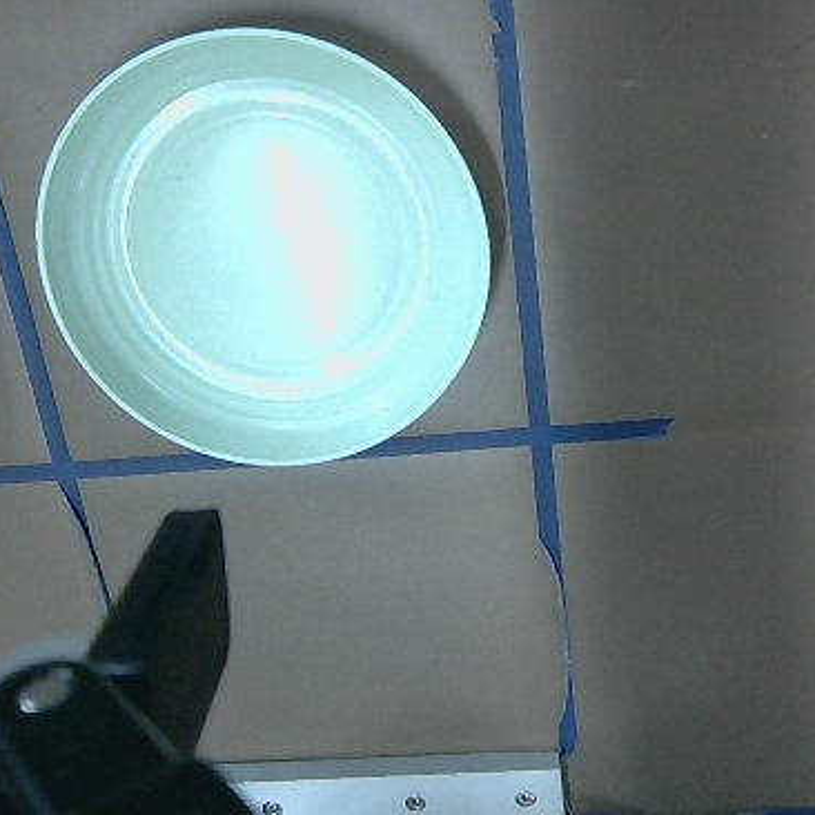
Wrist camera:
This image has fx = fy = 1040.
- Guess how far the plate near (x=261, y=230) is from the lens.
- The plate near (x=261, y=230) sits 46.2 centimeters from the camera.
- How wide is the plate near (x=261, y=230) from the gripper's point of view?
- The true width of the plate near (x=261, y=230) is 19.5 centimeters.
